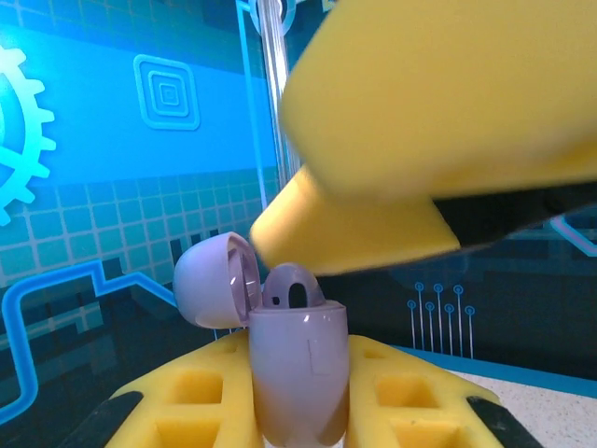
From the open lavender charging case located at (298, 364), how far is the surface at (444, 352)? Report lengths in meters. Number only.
0.746
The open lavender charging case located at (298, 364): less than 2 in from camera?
No
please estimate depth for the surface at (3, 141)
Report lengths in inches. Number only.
16.4
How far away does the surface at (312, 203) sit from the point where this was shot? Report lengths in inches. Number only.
4.1
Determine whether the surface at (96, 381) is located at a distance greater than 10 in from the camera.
Yes
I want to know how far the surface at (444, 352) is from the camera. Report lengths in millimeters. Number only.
713
